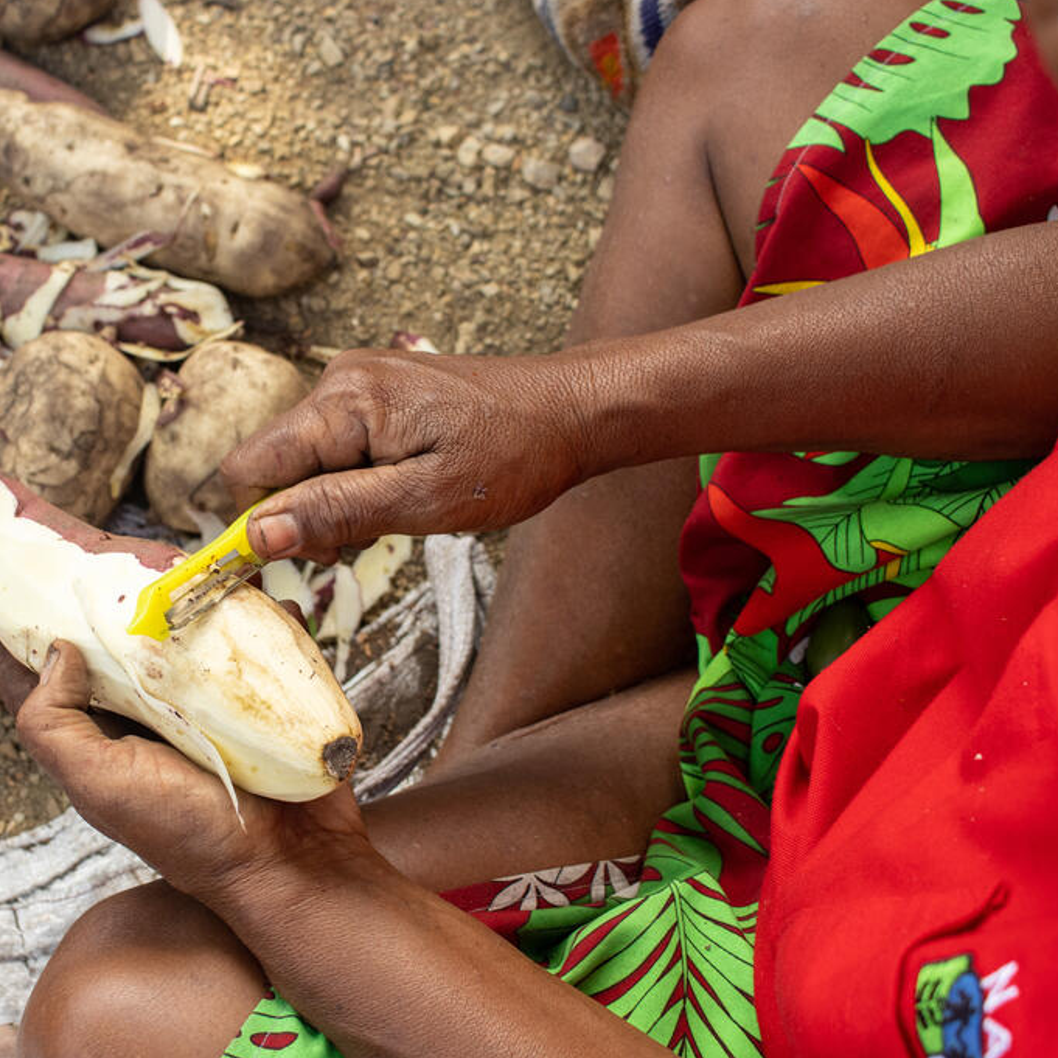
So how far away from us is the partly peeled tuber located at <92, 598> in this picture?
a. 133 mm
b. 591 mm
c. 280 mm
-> b. 591 mm
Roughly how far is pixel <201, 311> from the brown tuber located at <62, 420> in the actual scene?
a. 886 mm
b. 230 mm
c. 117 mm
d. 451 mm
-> c. 117 mm
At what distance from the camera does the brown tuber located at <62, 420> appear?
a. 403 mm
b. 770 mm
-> b. 770 mm
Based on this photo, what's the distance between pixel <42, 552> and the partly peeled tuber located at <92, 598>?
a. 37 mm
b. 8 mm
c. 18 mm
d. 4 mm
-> a. 37 mm
